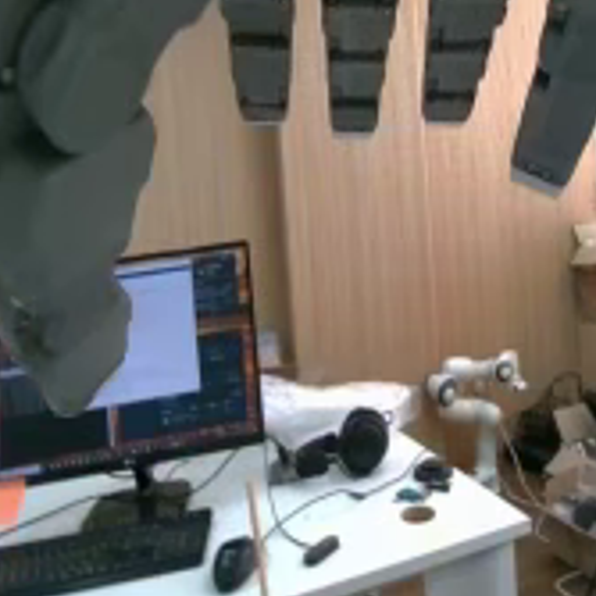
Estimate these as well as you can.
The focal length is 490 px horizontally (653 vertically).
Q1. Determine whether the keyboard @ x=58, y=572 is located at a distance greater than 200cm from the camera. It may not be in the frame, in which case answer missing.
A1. no

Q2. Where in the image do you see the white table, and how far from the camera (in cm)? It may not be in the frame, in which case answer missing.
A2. x=444, y=529, 77.5cm

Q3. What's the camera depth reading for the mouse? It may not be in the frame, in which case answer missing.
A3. Roughly 71.6cm from the viewpoint.

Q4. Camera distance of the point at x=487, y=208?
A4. It's roughly 284.1cm from the lens.

